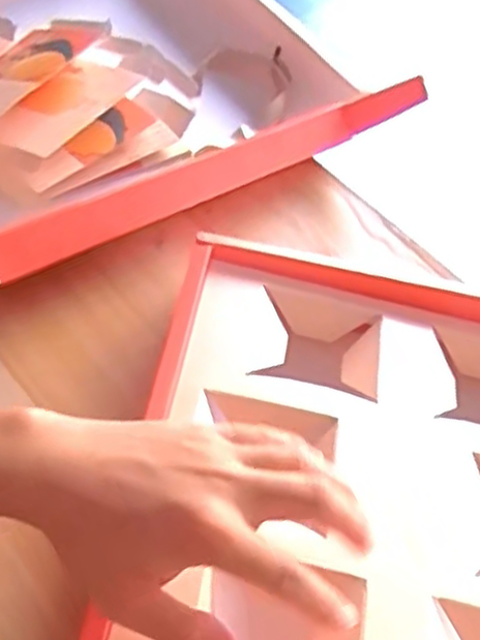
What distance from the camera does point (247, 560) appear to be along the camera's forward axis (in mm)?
325

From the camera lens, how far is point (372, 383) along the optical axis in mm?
524

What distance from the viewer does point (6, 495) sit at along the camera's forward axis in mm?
345

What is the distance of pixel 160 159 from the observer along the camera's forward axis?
2.294ft

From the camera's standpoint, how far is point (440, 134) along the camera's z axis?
2.39 metres

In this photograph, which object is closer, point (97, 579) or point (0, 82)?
point (97, 579)

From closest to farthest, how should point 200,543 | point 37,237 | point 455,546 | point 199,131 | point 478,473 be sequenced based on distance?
1. point 200,543
2. point 455,546
3. point 478,473
4. point 37,237
5. point 199,131

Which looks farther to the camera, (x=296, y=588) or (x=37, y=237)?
(x=37, y=237)

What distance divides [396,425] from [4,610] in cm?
27.3

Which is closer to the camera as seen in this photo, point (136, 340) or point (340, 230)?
point (136, 340)

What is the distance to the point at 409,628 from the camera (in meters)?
0.40

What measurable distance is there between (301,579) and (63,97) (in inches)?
19.44

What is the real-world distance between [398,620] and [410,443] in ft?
0.40

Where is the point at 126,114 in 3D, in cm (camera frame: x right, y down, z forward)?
(-10.5, -18.2, 69.3)

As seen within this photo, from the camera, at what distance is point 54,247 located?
559mm

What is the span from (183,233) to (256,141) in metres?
0.10

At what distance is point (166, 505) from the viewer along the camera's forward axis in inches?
12.93

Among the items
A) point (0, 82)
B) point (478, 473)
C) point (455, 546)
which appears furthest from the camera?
point (0, 82)

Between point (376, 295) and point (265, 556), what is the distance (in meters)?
0.29

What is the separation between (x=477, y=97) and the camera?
2.52m

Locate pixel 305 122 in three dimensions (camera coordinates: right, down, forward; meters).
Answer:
(0.055, -0.173, 0.712)

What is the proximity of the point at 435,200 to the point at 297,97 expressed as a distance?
1.59 meters

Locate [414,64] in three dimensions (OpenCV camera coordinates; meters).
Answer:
(0.566, -0.833, 2.725)
